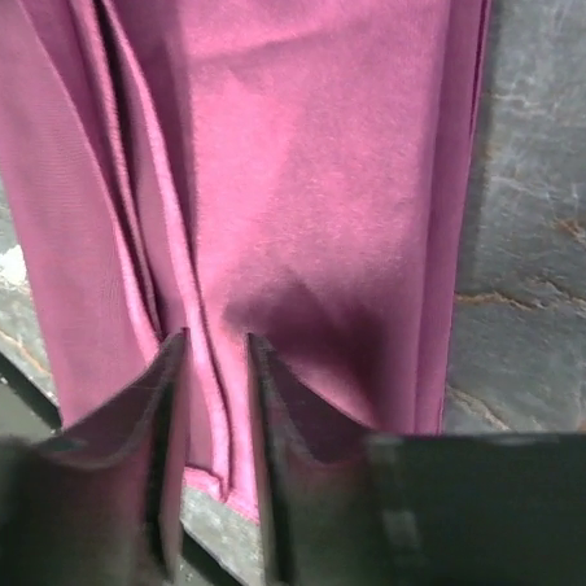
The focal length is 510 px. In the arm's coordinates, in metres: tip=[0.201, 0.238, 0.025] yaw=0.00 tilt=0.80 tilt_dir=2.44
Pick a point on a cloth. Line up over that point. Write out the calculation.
Cloth: at (234, 144)
Going straight down, the gripper lands at: (239, 333)
Gap right in the picture: about -0.002 m
Gap up in the picture: about 0.056 m
Picture right, in the arm's axes = (cos(yaw), sin(yaw)) = (cos(0.00), sin(0.00)) = (1.000, 0.000)
Picture up, in the arm's axes = (-sin(yaw), cos(yaw)) = (0.000, 1.000)
Move = gap right * picture right + gap up * picture up = -0.002 * (1.000, 0.000) + 0.056 * (0.000, 1.000) = (-0.002, 0.056) m
Goal = tip + move = (0.201, 0.238) + (-0.002, 0.056) = (0.199, 0.294) m
Distance to move = sqrt((-0.002)^2 + 0.056^2) = 0.056 m
Lined up before the move (within 0.02 m)? 0.056 >= 0.02, so no
